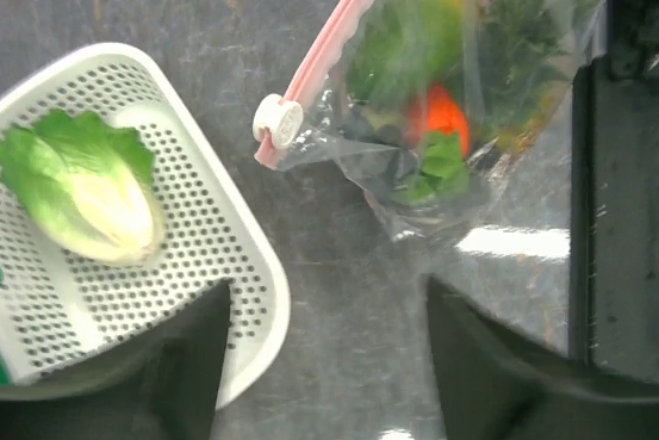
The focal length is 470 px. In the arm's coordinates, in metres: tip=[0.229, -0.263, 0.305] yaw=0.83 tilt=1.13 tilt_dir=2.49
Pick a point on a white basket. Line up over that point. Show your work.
White basket: at (66, 305)
Where the gripper would land: (393, 327)
Error right in the image: about -0.326 m
Error up in the image: about 0.024 m
Image right, in the arm's axes = (cos(yaw), sin(yaw)) = (cos(0.83), sin(0.83)) = (0.675, 0.738)
Image up, in the arm's axes = (-sin(yaw), cos(yaw)) = (-0.738, 0.675)
Move = error right * image right + error up * image up = -0.326 * (0.675, 0.738) + 0.024 * (-0.738, 0.675) = (-0.238, -0.224) m
New position = tip + move = (0.229, -0.263) + (-0.238, -0.224) = (-0.009, -0.487) m
Length of the move = sqrt((-0.238)^2 + (-0.224)^2) = 0.327 m
Lined up before the move (within 0.02 m)? 0.327 >= 0.02, so no
